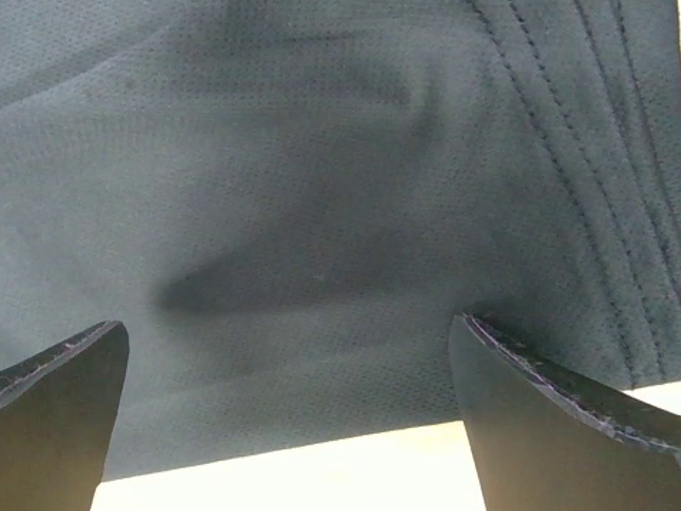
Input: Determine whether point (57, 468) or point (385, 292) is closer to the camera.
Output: Point (57, 468).
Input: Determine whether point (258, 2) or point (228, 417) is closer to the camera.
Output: Point (258, 2).
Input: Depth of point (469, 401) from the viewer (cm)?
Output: 13.7 centimetres.
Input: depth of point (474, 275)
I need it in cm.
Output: 14.8 centimetres.
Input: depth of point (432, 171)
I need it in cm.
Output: 13.8 centimetres.
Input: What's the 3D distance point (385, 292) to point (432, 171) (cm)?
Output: 3.5 centimetres.
